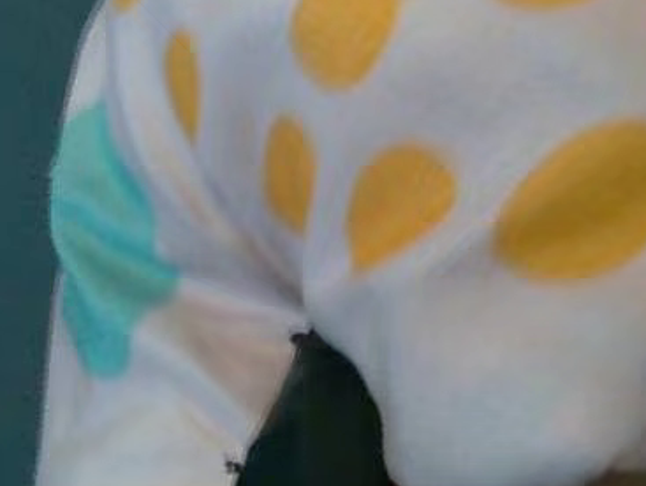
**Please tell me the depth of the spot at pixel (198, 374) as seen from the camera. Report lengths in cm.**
~11.2 centimeters.

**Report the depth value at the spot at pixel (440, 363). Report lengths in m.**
~0.062 meters.

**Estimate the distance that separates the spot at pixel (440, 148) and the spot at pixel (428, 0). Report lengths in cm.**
~1.3 centimeters.

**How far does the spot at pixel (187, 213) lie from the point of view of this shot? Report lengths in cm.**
~10.6 centimeters.

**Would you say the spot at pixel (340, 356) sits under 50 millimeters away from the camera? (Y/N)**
N.

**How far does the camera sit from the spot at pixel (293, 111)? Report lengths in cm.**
~7.2 centimeters.

